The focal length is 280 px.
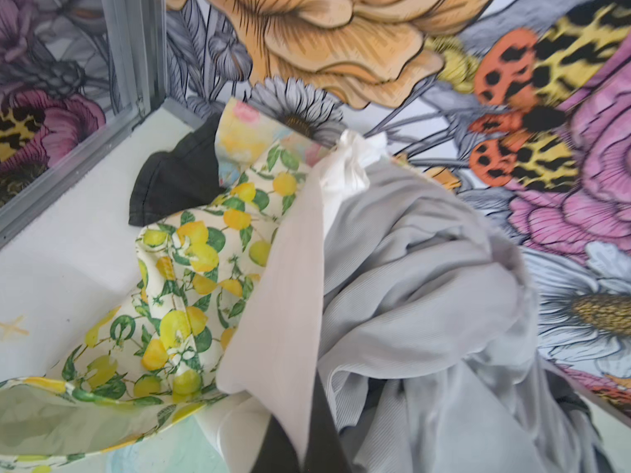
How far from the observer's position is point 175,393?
0.210 meters

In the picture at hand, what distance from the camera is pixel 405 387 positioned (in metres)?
0.215

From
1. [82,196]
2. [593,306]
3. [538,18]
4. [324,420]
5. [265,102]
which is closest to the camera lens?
[324,420]

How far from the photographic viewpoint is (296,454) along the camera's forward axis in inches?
2.48

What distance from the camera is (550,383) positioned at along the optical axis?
33.1 centimetres

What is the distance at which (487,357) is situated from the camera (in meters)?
0.243

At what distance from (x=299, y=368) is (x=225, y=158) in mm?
269

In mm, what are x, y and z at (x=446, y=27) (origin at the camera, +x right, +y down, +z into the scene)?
(99, -148, 210)

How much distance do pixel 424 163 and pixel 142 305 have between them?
0.303 m

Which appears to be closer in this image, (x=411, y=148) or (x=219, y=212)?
(x=219, y=212)

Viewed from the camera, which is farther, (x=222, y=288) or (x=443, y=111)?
(x=443, y=111)

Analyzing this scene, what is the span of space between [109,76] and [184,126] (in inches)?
3.53

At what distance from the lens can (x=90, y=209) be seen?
259 millimetres

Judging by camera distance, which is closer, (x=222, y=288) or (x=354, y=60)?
(x=222, y=288)

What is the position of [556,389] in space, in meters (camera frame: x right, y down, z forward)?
(0.265, 0.157, 0.330)

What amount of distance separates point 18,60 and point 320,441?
0.326 m

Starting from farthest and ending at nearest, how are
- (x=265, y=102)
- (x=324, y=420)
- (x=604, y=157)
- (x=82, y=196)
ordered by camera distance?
(x=265, y=102)
(x=82, y=196)
(x=604, y=157)
(x=324, y=420)

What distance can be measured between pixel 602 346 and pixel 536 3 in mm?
445

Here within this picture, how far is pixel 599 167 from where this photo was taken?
247 millimetres

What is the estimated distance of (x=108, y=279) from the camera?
0.248 meters

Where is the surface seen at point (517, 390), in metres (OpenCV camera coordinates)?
(0.178, 0.126, 0.261)

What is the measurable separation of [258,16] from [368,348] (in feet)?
0.923

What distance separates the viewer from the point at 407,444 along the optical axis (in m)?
0.207
